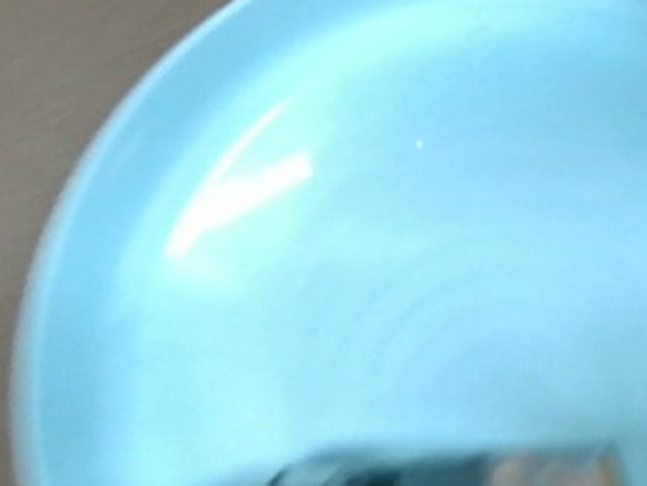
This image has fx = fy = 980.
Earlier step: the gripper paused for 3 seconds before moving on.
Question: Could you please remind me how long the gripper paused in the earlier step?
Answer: The gripper paused for 3 seconds.

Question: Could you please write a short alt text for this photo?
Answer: A close-up, slightly blurry view of a shiny light blue dish on a brownish surface.

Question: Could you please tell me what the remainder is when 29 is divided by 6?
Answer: The remainder is 5

Question: Under 0.1 meters from the camera, the spot at pixel (139, 449)?
Answer: No.

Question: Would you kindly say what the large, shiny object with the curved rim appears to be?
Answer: It appears to be a light blue plate or shallow dish.

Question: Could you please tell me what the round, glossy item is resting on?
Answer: A brownish-grey surface

Question: For this image, determine the depth of the blue plate at pixel (615, 136). I need it in m. Digits only.
Answer: 0.179

